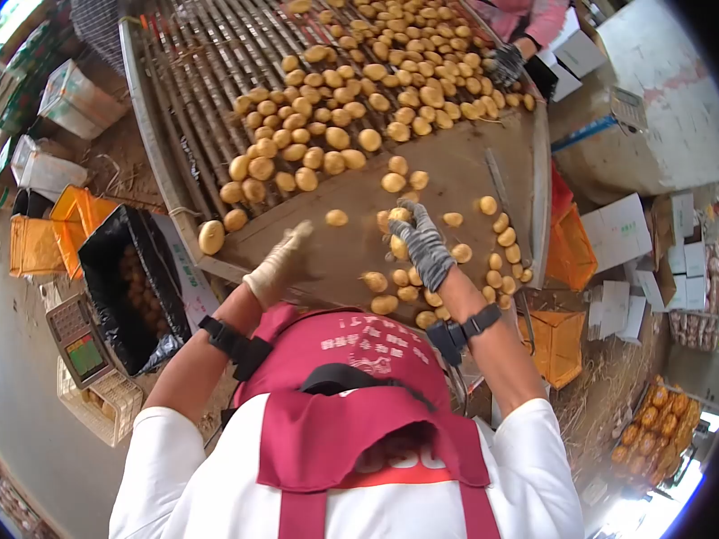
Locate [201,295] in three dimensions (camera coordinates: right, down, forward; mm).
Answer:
(-464, 78, 714)

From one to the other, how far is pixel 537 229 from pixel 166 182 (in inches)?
33.09

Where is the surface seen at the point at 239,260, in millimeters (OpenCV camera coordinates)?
(-222, -17, 476)

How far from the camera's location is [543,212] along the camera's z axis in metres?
0.58

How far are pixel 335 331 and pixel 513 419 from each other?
26.3 cm

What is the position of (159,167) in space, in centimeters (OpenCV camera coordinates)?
(-37.1, -19.4, 39.0)

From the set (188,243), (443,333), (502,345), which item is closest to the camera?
(502,345)

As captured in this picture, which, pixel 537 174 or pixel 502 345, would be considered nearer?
pixel 502 345

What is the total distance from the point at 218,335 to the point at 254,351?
2.19 inches

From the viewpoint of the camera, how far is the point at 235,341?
1.065 ft

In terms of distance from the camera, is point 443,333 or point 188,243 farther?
point 188,243

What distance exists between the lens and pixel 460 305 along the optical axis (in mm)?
360

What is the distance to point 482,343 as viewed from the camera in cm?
34.1

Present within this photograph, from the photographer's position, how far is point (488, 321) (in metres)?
0.34

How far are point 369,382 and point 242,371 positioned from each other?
0.18 m

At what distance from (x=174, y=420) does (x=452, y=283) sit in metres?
0.38

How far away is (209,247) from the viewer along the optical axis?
1.351 ft

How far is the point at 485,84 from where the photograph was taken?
1.773 ft

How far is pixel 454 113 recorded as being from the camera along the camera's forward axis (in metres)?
0.53

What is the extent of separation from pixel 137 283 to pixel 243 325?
58.8cm

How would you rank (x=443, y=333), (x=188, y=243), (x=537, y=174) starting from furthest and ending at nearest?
(x=537, y=174)
(x=188, y=243)
(x=443, y=333)

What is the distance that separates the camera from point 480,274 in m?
0.60
